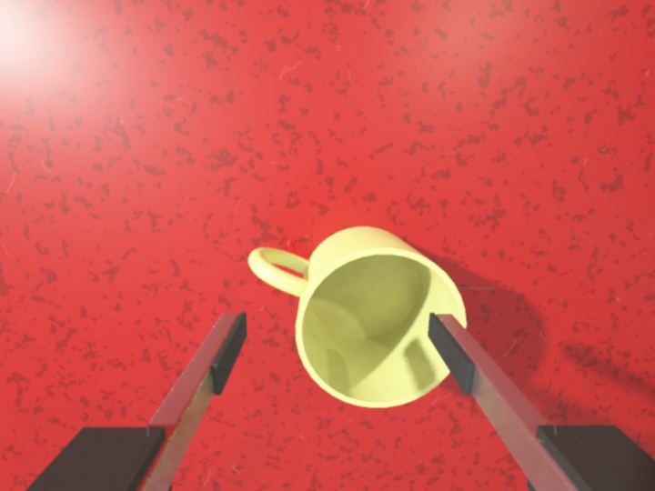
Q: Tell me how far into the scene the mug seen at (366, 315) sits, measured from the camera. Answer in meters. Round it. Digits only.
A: 0.25
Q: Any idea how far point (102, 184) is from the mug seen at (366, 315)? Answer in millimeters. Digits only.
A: 213
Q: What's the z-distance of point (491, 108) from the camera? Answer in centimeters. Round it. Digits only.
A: 23
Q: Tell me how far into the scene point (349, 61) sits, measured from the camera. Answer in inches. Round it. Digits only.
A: 9
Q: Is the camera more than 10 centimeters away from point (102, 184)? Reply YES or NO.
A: YES
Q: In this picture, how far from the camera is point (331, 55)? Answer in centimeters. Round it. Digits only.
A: 22
